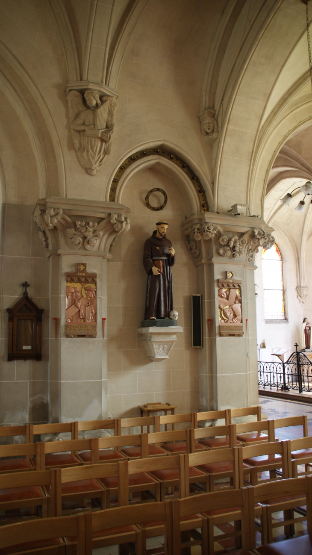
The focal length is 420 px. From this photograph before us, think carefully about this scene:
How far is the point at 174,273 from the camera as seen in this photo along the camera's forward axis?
25.5 ft

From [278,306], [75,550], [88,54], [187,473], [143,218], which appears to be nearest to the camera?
[75,550]

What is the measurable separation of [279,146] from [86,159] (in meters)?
4.15

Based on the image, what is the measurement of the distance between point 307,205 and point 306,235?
208 cm

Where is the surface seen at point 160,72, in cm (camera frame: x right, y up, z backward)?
(9, 363, -748)

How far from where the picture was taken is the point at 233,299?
25.0 feet

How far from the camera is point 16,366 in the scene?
6.34 meters

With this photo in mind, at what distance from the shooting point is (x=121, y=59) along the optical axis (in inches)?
264

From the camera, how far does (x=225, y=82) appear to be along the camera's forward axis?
748cm

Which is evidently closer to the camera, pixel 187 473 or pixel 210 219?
pixel 187 473

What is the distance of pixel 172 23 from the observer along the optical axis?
719 centimetres

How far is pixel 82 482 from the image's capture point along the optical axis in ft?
12.3

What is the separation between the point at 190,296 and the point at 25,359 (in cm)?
310

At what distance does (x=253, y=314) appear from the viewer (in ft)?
26.4

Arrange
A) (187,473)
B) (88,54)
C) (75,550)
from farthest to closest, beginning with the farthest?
1. (88,54)
2. (187,473)
3. (75,550)

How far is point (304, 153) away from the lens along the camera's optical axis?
36.6ft

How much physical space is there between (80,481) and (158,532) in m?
1.28

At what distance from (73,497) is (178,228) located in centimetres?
533

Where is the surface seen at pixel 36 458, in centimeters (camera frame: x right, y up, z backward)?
(-113, -170, -396)

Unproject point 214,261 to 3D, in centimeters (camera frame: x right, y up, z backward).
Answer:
(104, 28, -754)

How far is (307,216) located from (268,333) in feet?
17.9

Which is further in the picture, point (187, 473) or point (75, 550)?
point (187, 473)
